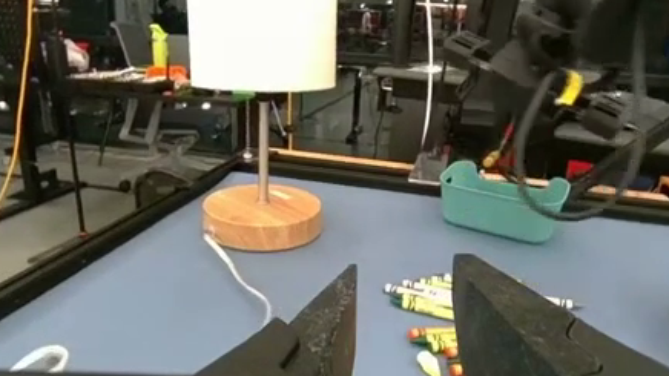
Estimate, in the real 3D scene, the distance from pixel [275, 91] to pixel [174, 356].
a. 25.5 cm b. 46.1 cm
a. 25.5 cm

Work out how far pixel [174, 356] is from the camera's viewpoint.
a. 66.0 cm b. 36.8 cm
b. 36.8 cm

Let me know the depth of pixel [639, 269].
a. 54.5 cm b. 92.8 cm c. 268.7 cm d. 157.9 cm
a. 54.5 cm

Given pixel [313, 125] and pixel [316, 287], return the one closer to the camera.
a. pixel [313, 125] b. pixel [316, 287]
b. pixel [316, 287]

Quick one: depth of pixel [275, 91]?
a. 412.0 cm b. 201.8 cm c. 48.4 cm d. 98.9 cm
c. 48.4 cm

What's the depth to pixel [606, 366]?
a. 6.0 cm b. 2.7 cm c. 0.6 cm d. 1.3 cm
a. 6.0 cm

